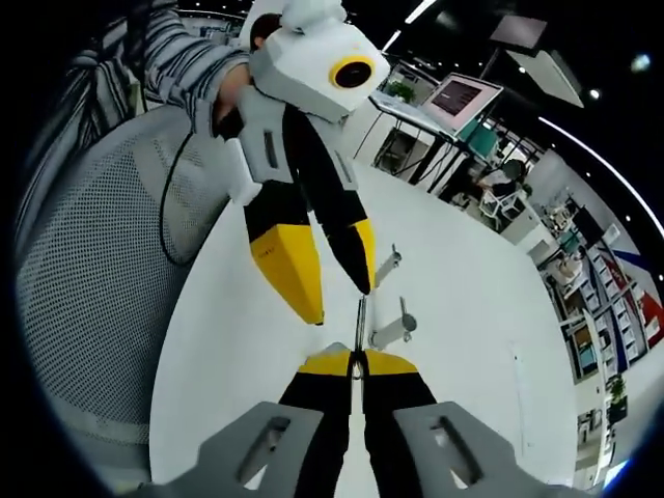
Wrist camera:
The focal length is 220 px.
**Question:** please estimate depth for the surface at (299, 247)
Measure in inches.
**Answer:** 3.6 inches

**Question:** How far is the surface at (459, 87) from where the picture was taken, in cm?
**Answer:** 51.3 centimeters

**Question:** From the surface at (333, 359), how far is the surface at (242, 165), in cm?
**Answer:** 9.9 centimeters

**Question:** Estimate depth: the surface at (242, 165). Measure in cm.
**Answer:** 8.1 centimeters

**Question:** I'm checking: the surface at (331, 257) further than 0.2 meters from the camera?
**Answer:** Yes

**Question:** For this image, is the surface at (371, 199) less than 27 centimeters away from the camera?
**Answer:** No

